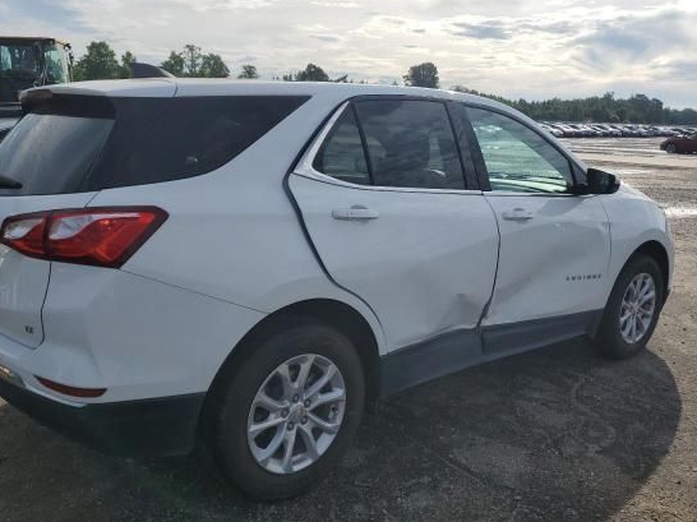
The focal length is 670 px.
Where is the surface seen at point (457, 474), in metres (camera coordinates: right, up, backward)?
(0.52, -1.02, -3.22)

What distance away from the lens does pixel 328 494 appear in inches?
119

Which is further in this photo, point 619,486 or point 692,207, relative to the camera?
point 692,207

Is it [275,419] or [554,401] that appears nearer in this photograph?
[275,419]

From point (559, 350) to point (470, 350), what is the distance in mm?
1717

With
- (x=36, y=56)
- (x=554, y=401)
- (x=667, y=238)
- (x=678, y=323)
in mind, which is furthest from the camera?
(x=36, y=56)

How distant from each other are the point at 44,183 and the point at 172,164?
48cm

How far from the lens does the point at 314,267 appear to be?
2736 millimetres

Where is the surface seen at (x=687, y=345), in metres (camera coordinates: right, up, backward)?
(2.62, -0.65, -5.23)

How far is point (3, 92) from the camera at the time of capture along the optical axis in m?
15.6

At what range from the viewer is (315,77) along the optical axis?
13.6ft

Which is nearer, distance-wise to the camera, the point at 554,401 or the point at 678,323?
the point at 554,401

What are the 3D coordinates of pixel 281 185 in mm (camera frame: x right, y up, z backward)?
(-271, 304, -2719)

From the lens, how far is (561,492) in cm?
309

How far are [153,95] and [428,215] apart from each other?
1.35 metres

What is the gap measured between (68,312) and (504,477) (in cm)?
211

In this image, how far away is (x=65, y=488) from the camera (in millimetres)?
2956

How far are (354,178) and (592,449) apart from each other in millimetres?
1906

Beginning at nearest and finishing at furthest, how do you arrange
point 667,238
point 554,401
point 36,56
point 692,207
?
point 554,401
point 667,238
point 692,207
point 36,56

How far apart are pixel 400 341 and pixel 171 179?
1.33m

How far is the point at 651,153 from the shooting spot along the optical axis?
37.6 metres

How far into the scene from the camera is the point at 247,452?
2695mm

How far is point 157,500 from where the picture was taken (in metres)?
2.89
